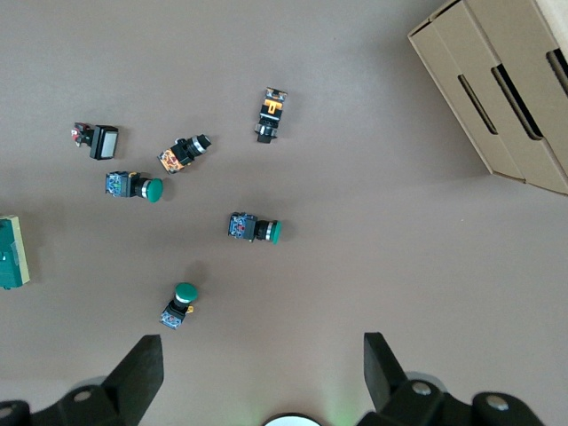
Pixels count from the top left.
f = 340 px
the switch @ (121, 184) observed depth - 51.9 centimetres
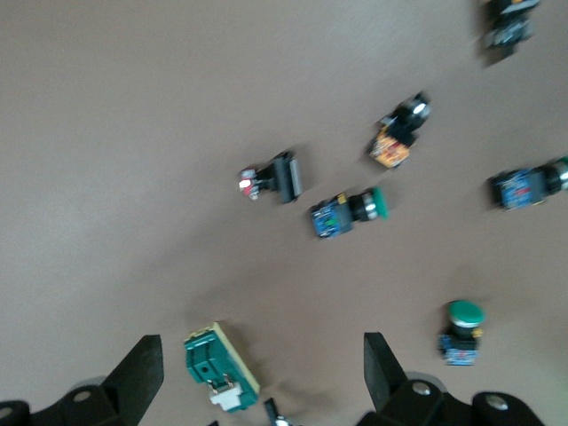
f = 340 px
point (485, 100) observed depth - 35.1 centimetres
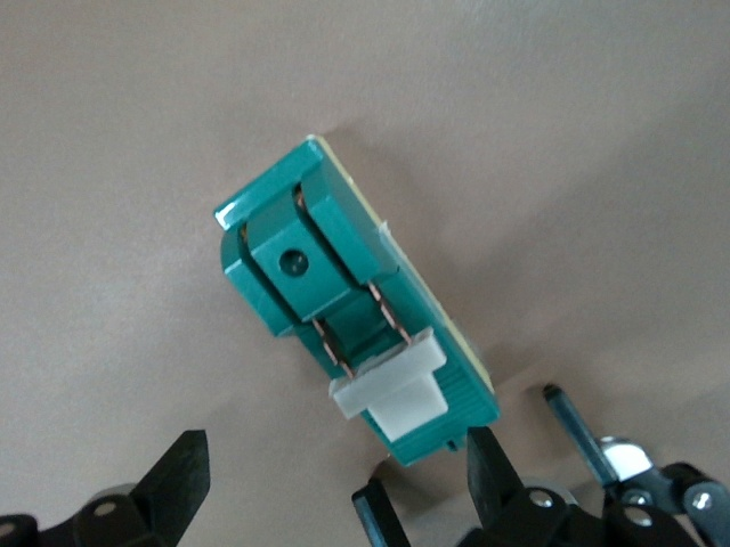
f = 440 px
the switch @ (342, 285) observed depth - 12.9 centimetres
